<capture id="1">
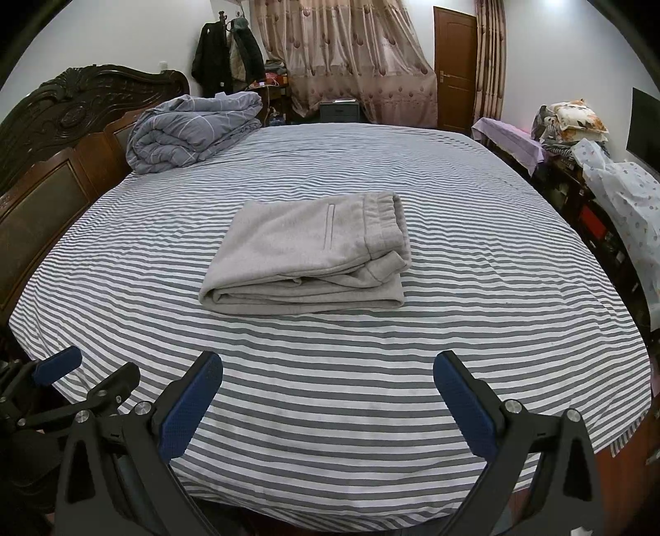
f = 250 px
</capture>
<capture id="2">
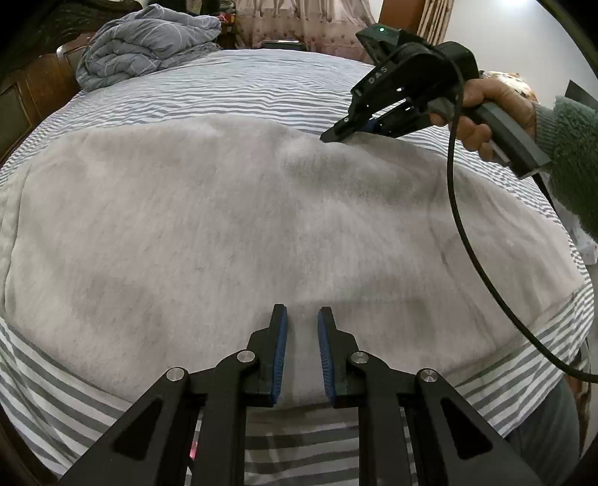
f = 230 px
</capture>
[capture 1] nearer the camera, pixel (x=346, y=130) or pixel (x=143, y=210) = pixel (x=143, y=210)
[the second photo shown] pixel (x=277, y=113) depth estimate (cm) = 27.7
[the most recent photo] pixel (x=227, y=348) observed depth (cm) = 10.9
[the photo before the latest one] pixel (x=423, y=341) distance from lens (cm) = 31.2
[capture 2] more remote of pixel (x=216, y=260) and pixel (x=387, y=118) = pixel (x=387, y=118)
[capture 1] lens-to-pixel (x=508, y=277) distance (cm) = 38.5
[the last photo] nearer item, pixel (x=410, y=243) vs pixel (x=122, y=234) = pixel (x=122, y=234)
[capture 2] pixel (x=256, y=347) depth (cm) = 8.8
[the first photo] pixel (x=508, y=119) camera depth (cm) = 214.2
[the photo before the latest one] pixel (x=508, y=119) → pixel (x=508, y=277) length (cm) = 334.6
